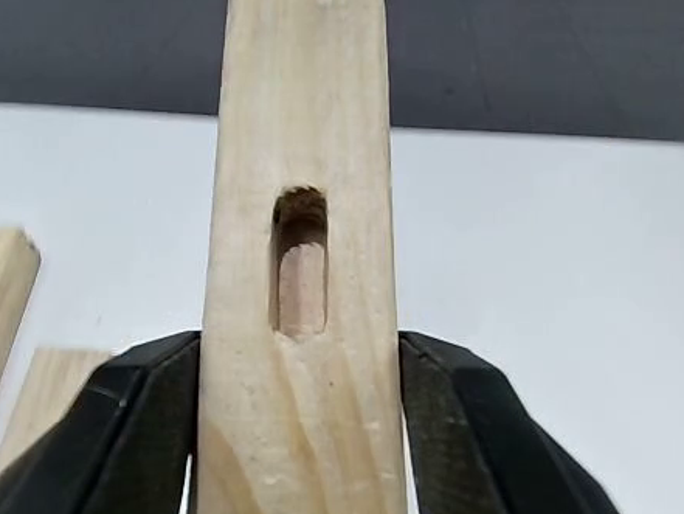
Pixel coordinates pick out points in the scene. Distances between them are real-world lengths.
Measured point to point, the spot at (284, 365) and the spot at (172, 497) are 1.1 inches apart.
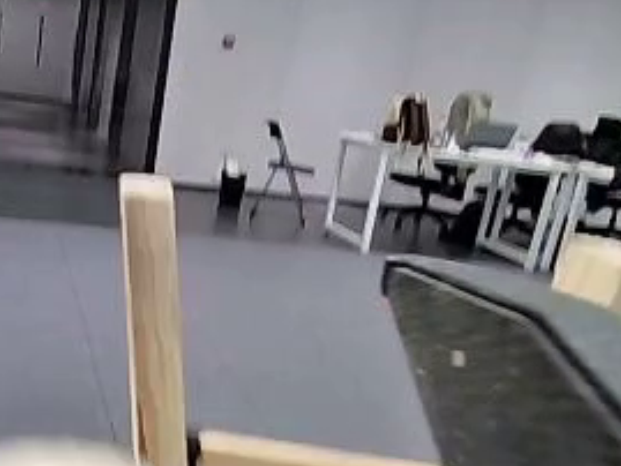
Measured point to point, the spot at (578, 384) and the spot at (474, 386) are 0.6 inches apart.
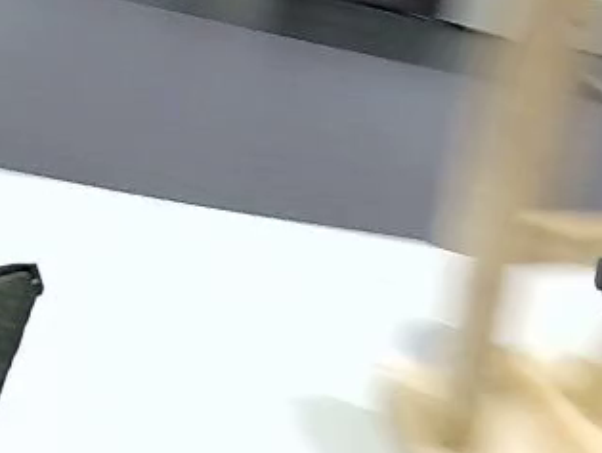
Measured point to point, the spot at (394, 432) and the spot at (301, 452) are 2.2 inches apart.
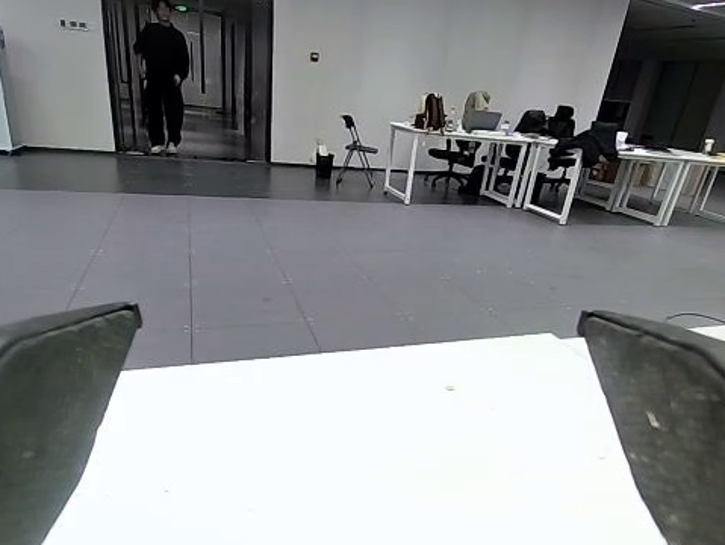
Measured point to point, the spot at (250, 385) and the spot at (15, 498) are 13.6 inches apart.
